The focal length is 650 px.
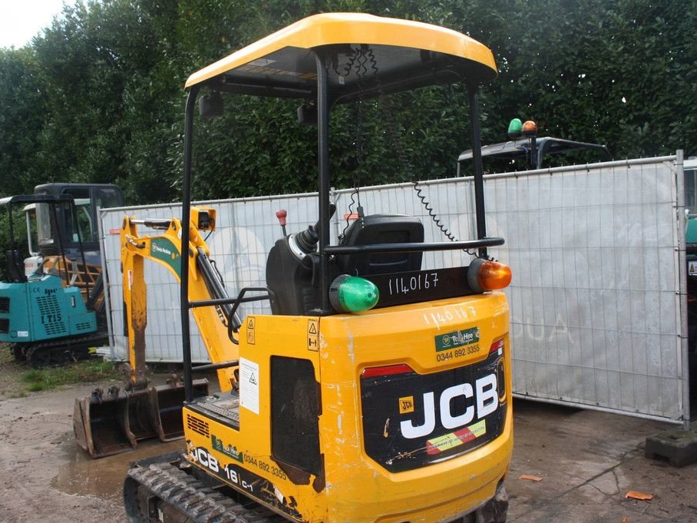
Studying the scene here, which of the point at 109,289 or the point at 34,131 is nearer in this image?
the point at 109,289

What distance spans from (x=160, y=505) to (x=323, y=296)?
2.19m

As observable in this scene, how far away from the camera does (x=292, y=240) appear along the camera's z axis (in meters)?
3.19

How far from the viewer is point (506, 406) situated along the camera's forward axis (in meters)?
3.41

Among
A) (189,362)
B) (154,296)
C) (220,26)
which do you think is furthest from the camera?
(220,26)

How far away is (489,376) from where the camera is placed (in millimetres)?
3209

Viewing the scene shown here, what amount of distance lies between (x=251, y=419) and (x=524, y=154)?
651 cm

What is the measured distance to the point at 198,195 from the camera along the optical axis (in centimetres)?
1131

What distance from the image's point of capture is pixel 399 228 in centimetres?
324

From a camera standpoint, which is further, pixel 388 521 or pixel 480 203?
pixel 480 203

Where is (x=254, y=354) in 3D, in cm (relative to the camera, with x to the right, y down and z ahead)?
(-45, 45, 315)

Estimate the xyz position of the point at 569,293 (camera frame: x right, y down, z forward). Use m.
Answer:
(2.06, 0.30, 6.07)

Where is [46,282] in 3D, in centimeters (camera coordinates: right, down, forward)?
(-481, 33, 1042)

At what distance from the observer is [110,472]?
5.66 metres

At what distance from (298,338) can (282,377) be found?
10.0 inches

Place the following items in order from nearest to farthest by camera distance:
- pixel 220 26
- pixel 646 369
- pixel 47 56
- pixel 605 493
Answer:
pixel 605 493
pixel 646 369
pixel 220 26
pixel 47 56

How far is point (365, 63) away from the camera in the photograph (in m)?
3.72

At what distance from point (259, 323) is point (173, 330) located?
6106mm

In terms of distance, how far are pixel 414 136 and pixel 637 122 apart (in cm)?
479

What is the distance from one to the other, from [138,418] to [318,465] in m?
4.12

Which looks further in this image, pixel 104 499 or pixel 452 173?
pixel 452 173

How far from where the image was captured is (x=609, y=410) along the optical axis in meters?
5.84

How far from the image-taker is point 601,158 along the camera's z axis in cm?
1262
